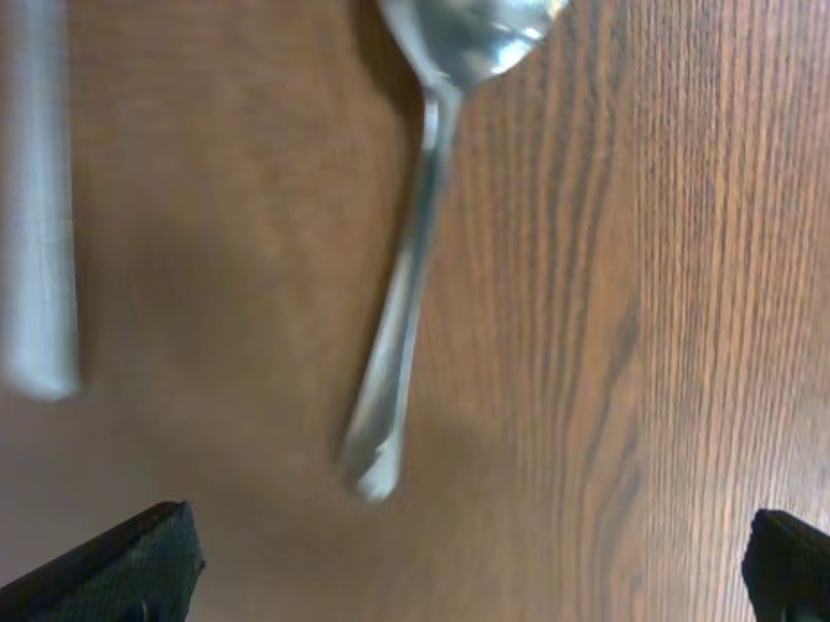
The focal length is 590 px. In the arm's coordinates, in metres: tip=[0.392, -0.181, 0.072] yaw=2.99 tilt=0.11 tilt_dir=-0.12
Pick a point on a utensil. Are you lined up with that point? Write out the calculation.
Utensil: pixel (38, 308)
Going straight down, the gripper lands at: (497, 334)
Error right in the picture ≈ -0.136 m
Error up in the picture ≈ 0.003 m
Picture right, in the arm's axes = (cos(yaw), sin(yaw)) = (cos(2.99), sin(2.99)) = (-0.989, 0.151)
Picture up, in the arm's axes = (-sin(yaw), cos(yaw)) = (-0.151, -0.989)
Move = error right × picture right + error up × picture up = -0.136 × (-0.989, 0.151) + 0.003 × (-0.151, -0.989) = (0.134, -0.024) m
New position = tip + move = (0.392, -0.181) + (0.134, -0.024) = (0.526, -0.205) m
Distance to move = √(0.134² + (-0.024)²) = 0.136 m
Lined up (within 0.02 m)? 0.136 ≥ 0.02, so no
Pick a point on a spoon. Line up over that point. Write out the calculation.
Spoon: pixel (466, 38)
Going straight down, the gripper lands at: (497, 334)
Error right in the picture ≈ -0.009 m
Error up in the picture ≈ 0.074 m
Picture right, in the arm's axes = (cos(yaw), sin(yaw)) = (cos(2.99), sin(2.99)) = (-0.989, 0.151)
Picture up, in the arm's axes = (-sin(yaw), cos(yaw)) = (-0.151, -0.989)
Move = error right × picture right + error up × picture up = -0.009 × (-0.989, 0.151) + 0.074 × (-0.151, -0.989) = (-0.002, -0.075) m
New position = tip + move = (0.392, -0.181) + (-0.002, -0.075) = (0.390, -0.256) m
Distance to move = √((-0.002)² + (-0.075)²) = 0.075 m
Already lined up (within 0.02 m)? 0.075 ≥ 0.02, so no
